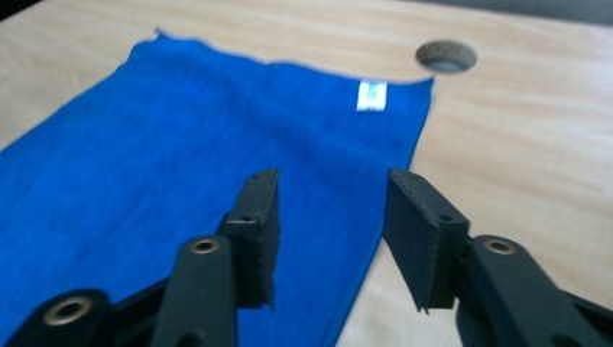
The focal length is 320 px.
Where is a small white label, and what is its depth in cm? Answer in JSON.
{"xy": [373, 90], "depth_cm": 25.0}
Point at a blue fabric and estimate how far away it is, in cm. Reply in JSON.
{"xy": [125, 174], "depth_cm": 22.4}
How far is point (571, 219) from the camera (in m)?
0.169
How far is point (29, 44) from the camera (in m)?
0.374
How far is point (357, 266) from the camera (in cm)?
16.6
